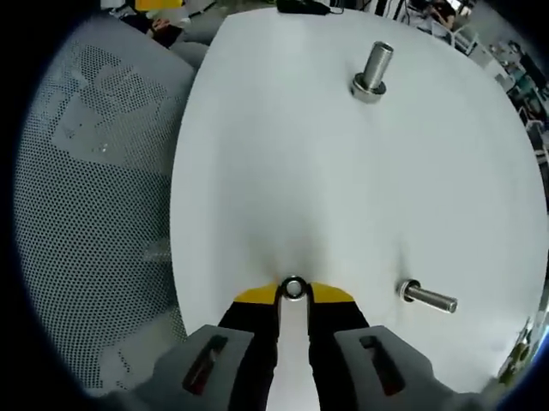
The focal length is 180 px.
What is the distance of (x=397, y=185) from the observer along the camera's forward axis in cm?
13.4

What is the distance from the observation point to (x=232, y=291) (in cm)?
12.2

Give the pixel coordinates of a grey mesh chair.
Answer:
(94,214)

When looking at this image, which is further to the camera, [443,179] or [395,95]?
[395,95]

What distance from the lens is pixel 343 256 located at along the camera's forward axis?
124 millimetres

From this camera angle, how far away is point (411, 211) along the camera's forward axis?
0.422ft

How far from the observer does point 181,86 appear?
16.5cm

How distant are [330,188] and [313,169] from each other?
0.78 inches

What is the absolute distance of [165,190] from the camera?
0.513ft

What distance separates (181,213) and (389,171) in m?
0.18

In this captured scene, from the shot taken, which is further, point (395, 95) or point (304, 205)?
point (395, 95)

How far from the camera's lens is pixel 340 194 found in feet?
0.44

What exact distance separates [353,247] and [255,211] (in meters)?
0.08

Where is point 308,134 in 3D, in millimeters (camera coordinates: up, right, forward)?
(60, 17, 145)

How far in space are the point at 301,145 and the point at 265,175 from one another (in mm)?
39

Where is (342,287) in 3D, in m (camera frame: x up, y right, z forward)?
(-0.061, 0.040, 0.119)

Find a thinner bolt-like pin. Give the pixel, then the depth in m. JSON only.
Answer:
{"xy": [426, 297], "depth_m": 0.082}

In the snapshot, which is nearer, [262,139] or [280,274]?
[280,274]

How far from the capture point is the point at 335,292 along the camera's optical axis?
8.5cm
